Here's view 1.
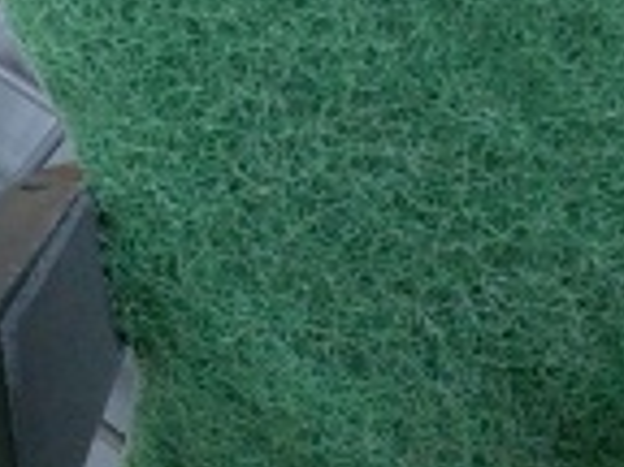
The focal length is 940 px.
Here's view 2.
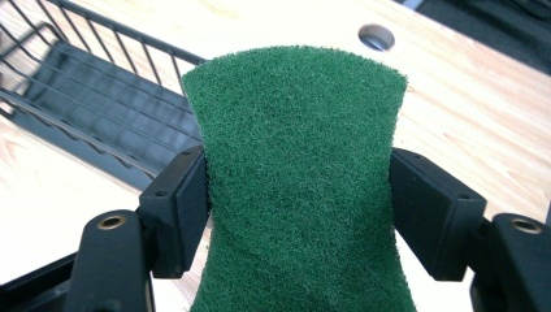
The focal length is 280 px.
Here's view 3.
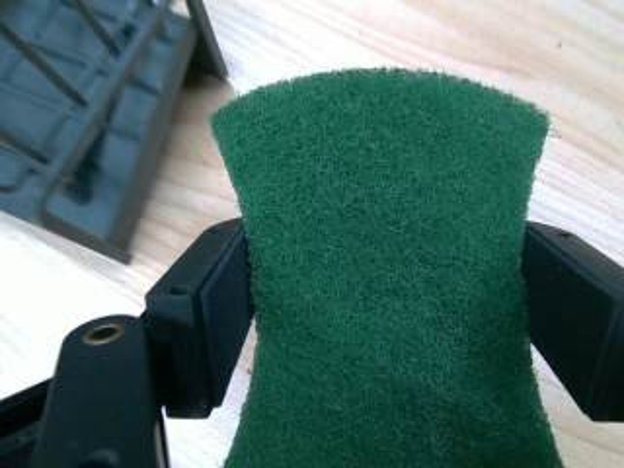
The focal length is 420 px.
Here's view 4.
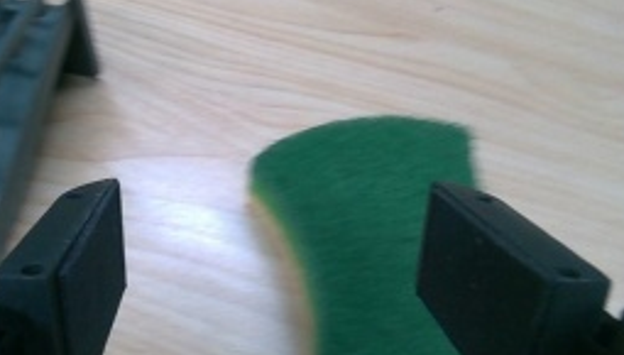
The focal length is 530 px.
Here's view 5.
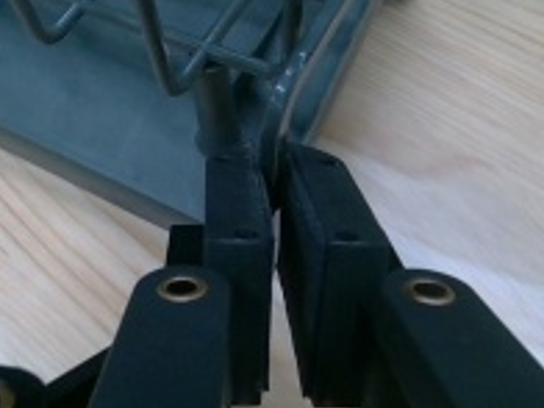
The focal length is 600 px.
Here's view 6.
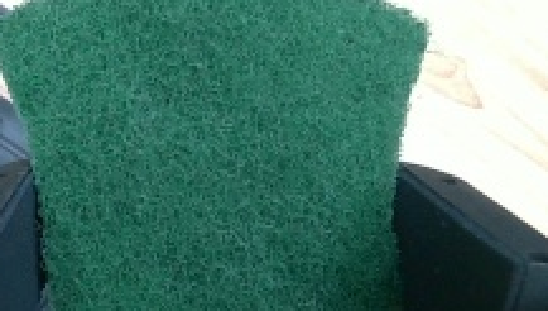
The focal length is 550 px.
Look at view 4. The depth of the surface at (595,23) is 27.4cm.
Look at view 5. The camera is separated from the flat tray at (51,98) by 13.1cm.
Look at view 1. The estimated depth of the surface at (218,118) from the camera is 7.7cm.
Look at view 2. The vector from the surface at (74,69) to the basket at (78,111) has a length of 4.4cm.
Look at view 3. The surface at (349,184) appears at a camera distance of 8.0cm.
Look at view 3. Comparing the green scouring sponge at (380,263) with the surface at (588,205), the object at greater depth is the surface at (588,205).
